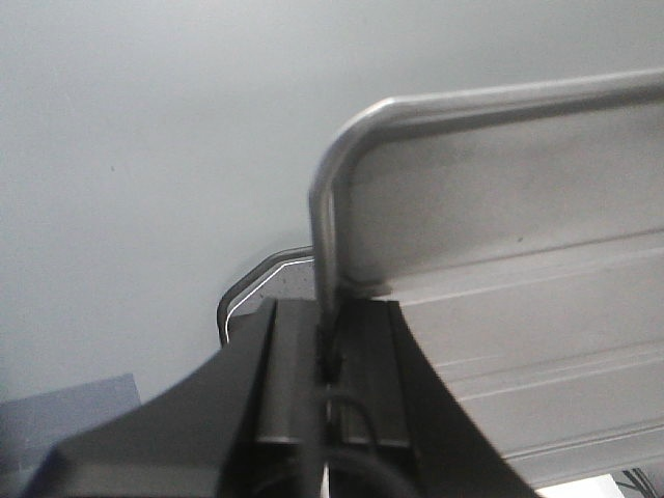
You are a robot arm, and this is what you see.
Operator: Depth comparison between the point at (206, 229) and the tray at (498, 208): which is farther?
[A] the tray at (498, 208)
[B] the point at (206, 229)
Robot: B
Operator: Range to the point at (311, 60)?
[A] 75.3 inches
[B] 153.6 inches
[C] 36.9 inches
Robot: C
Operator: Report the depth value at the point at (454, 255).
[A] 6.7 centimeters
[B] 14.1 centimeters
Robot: B
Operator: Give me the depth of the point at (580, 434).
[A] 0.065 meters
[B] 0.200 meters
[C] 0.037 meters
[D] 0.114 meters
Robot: B
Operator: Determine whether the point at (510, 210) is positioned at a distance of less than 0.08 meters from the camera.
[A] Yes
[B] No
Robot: B
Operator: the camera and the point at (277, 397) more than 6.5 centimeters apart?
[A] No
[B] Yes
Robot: B
